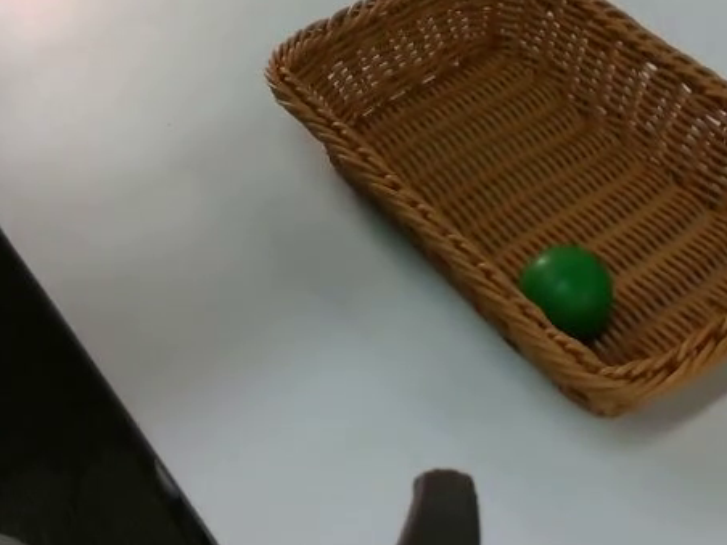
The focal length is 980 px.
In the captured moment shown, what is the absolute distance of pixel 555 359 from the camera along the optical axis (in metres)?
0.39

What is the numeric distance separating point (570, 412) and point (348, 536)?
11.5cm

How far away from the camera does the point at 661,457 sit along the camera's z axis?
16.74 inches

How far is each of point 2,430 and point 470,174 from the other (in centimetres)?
98.3

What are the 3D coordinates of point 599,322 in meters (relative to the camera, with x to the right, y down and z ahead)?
(0.105, 0.022, 0.433)

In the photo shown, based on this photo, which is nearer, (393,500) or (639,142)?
(393,500)

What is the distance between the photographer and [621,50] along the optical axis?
1.754 feet

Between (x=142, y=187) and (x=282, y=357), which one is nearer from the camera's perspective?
(x=282, y=357)

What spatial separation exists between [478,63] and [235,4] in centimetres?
18.6

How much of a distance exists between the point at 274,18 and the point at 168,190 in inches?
6.80

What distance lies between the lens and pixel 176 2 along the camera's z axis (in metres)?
0.69

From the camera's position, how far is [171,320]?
19.54 inches

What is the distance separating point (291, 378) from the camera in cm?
46.7

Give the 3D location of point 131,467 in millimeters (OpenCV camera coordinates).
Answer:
(-297, 250, 1270)

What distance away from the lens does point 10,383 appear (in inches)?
53.94

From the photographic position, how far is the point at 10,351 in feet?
4.61
